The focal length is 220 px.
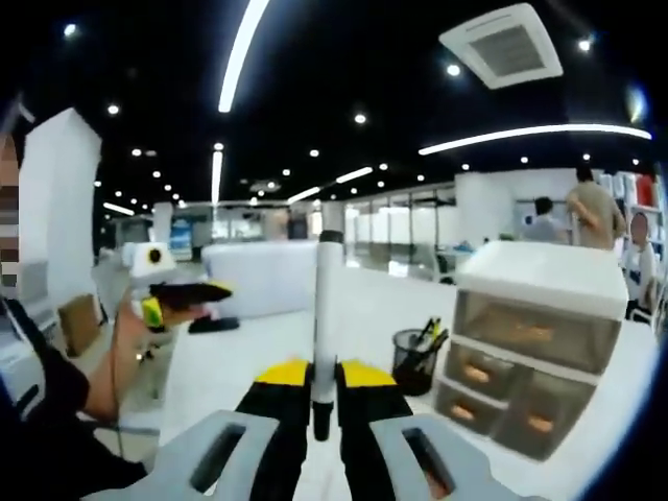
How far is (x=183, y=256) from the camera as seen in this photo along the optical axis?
19.070ft

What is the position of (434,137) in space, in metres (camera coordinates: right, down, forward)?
(1.830, -2.083, 3.062)

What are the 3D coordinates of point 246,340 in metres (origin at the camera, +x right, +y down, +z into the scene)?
(-0.213, 0.216, 0.526)

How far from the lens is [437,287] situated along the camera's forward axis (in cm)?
98.8

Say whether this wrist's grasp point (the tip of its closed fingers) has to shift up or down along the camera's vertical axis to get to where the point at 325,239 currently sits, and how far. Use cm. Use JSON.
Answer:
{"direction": "up", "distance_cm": 6.5}

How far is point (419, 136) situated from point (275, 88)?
96.74 inches

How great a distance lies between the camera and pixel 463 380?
21.3 cm

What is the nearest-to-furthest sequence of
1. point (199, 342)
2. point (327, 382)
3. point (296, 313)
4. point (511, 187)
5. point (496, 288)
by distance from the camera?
1. point (327, 382)
2. point (496, 288)
3. point (199, 342)
4. point (296, 313)
5. point (511, 187)

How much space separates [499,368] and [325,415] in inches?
8.25

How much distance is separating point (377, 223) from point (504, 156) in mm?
3580

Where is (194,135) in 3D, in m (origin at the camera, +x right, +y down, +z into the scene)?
(-2.137, -1.982, 2.669)

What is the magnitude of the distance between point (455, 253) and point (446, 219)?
104.09 inches

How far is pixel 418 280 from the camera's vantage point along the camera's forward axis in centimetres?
116.0

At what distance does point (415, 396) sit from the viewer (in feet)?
0.99

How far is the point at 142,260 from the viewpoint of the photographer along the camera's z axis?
0.784 ft

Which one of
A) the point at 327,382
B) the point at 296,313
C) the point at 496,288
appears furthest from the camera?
the point at 296,313

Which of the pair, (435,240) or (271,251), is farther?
(435,240)

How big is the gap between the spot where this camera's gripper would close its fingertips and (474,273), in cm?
17.8

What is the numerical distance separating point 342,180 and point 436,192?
2.39 metres

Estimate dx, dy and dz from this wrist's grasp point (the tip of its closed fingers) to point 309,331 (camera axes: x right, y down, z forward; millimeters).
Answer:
(-63, 148, 467)

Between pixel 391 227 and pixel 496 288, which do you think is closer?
pixel 496 288

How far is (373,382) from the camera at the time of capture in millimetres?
86

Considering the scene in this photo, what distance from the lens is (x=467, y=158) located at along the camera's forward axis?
3.72m

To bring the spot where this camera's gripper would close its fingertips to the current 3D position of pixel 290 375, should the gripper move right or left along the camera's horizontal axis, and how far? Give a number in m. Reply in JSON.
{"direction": "left", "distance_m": 0.028}

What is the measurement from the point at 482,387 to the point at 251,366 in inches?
16.60

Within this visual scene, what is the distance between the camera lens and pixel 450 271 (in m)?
2.16

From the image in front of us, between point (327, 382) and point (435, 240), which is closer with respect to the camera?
point (327, 382)
